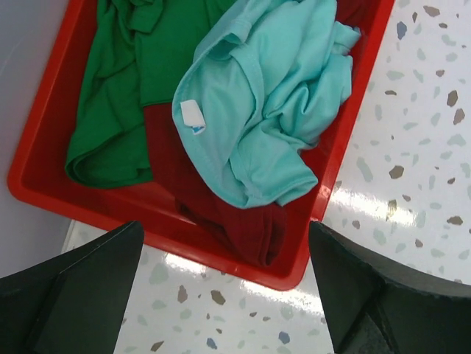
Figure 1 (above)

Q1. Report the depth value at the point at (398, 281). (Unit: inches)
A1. 2.9 inches.

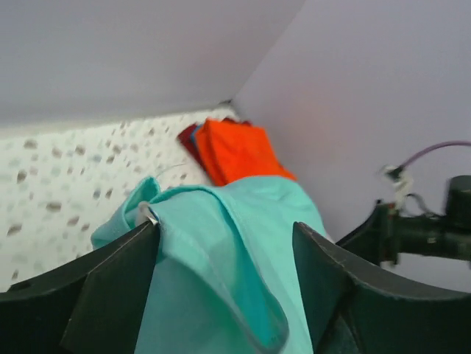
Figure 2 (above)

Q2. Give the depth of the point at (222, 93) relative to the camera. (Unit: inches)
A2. 36.1 inches.

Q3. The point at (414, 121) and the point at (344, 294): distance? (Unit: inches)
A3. 30.0 inches.

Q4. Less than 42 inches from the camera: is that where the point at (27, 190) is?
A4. Yes.

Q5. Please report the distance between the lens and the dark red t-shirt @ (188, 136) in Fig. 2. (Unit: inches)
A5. 28.4 inches.

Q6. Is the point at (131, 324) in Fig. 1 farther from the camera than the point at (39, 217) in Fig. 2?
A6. No.

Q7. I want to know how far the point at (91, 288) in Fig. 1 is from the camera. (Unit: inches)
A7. 3.7 inches.

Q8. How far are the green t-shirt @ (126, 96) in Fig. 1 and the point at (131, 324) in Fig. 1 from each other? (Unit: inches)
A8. 10.5 inches.

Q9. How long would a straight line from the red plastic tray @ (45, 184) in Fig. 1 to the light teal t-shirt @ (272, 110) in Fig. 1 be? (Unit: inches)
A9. 9.3 inches.

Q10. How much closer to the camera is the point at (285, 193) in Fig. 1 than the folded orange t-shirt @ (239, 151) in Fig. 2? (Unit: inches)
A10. 17.7 inches.

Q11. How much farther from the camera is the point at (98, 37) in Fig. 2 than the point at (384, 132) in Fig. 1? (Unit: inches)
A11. 5.3 inches.

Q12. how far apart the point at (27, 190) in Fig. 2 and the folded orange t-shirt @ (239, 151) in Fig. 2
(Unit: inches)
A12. 17.1 inches.

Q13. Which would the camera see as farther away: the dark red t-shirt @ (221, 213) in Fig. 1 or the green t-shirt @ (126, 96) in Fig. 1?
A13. The green t-shirt.

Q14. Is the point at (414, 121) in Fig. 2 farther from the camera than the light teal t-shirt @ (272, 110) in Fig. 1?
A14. Yes.

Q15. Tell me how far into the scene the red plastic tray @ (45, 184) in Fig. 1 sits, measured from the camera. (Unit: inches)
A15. 11.2 inches.

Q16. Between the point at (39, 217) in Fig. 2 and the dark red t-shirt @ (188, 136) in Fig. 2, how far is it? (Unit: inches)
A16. 14.7 inches.

